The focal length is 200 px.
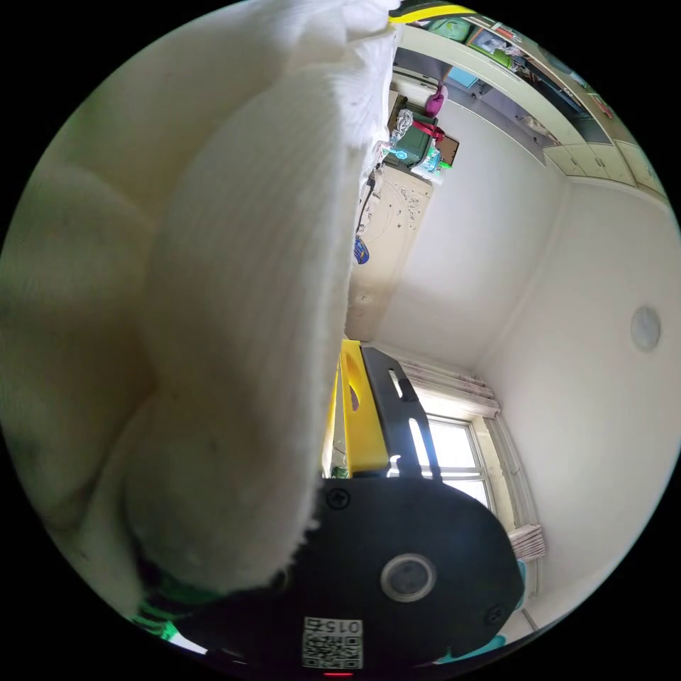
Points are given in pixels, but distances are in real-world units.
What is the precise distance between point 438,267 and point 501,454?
3.345 meters

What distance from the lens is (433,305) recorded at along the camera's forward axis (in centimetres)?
309.3

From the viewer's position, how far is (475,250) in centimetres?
255.1

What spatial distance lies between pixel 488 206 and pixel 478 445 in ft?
13.351

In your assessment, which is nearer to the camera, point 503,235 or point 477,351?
point 503,235

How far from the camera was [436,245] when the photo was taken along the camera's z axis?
8.585 feet

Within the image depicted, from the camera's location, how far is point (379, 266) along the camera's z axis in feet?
9.284

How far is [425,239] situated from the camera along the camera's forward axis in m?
2.600

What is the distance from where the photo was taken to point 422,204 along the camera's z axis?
2.327m

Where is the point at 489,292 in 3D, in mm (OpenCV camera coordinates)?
(2580, -963, 2826)

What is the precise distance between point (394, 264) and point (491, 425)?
334.9 cm

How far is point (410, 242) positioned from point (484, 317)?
1909 millimetres

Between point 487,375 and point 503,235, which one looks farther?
point 487,375

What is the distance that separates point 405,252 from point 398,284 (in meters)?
0.522

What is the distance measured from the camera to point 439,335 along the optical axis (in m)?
3.342

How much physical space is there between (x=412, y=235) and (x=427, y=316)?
1.332 metres

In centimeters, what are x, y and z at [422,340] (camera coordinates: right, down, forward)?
(146.6, -14.9, 342.3)

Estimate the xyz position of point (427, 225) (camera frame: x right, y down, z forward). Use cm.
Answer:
(128.4, -182.4, 248.6)

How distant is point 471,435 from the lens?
305.0 centimetres

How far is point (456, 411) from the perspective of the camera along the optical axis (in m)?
2.976
